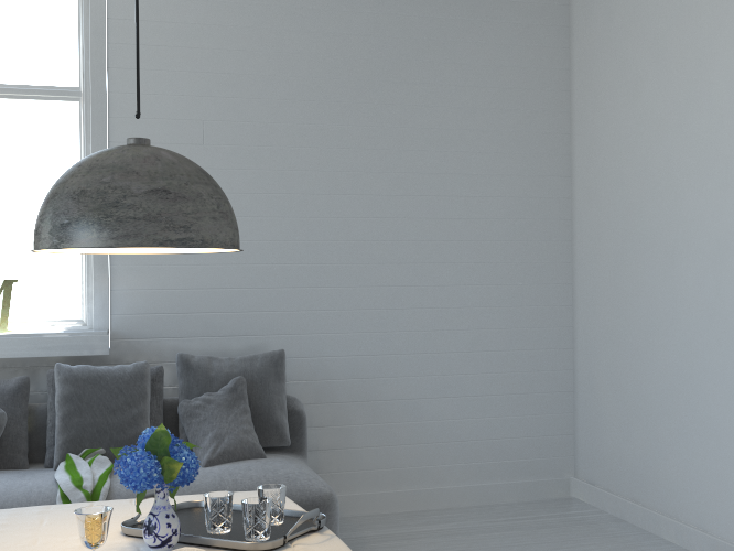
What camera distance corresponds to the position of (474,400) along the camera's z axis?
6497mm

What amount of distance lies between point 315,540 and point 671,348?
3142 mm

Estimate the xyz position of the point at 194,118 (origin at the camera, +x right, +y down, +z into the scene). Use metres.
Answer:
(-1.06, -0.96, 6.06)

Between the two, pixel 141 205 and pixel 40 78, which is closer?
pixel 141 205

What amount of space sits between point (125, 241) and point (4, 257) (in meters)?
3.57

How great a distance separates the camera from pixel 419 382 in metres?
6.40

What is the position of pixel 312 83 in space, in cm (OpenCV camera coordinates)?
(-35, -122, 625)

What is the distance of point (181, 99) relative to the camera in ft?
19.8

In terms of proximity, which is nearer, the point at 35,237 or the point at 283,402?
the point at 35,237

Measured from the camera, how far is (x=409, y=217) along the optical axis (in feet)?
21.0

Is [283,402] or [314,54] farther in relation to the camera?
[314,54]

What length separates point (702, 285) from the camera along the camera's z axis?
516cm

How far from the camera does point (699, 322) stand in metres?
5.19

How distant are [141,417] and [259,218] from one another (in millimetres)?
1492

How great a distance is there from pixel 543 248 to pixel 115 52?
9.94 feet

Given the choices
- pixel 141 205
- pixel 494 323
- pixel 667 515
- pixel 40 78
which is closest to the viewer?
pixel 141 205

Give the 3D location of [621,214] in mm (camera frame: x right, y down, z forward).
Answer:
(1579, -380, 6007)

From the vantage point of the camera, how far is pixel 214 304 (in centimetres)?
609

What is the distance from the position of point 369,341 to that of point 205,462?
5.13ft

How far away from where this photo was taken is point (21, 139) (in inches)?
232

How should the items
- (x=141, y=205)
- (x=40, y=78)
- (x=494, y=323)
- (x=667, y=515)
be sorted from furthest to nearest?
1. (x=494, y=323)
2. (x=40, y=78)
3. (x=667, y=515)
4. (x=141, y=205)

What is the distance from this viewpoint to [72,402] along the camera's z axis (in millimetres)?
5267

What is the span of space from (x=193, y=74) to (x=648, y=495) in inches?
147
